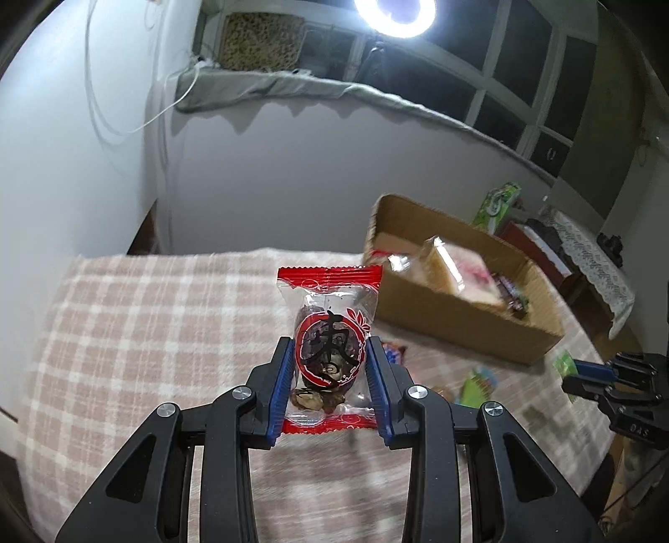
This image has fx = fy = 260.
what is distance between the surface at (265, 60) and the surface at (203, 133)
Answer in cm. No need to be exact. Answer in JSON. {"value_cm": 72}
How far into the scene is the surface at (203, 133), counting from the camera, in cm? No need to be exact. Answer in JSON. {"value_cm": 49}
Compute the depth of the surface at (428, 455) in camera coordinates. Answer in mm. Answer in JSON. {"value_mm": 50}
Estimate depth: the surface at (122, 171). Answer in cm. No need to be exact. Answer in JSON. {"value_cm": 34}
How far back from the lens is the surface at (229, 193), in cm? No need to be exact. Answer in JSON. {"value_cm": 62}
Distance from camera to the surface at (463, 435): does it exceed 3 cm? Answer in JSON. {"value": true}
